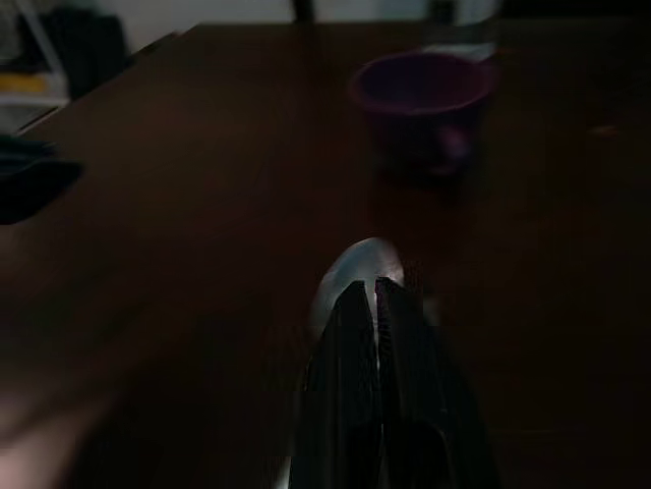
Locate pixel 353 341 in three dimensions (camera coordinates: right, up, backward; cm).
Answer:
(0.6, -2.0, -8.0)

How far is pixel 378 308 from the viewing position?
9.4cm

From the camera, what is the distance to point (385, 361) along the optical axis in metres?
0.077

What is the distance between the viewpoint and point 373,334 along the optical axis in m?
0.084

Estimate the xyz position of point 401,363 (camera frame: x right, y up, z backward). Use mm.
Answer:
(14, -22, -73)

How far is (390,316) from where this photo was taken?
0.286 ft

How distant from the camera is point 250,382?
0.671 feet

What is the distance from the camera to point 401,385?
6.9cm

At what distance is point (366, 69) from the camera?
29.7cm

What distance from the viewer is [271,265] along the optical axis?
261 mm

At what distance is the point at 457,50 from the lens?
411 mm

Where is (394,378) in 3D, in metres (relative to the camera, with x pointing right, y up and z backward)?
(0.012, -0.024, -0.072)
